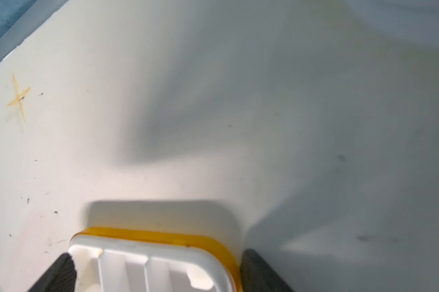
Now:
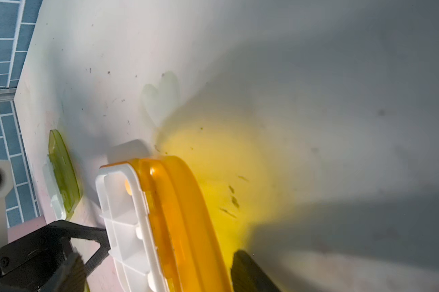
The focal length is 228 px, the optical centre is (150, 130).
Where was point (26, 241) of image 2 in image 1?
moved
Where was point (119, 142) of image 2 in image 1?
hidden
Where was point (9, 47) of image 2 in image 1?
out of view
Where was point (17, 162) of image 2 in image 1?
out of view
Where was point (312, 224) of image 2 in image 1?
out of view
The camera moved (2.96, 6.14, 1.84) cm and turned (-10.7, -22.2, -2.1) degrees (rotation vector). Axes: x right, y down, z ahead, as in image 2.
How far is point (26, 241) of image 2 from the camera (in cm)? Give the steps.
In image 1: it moved, so can't triangulate
Estimated depth ≈ 18.6 cm
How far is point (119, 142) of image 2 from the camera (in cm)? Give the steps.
In image 1: hidden, so can't triangulate
Estimated depth ≈ 17.6 cm
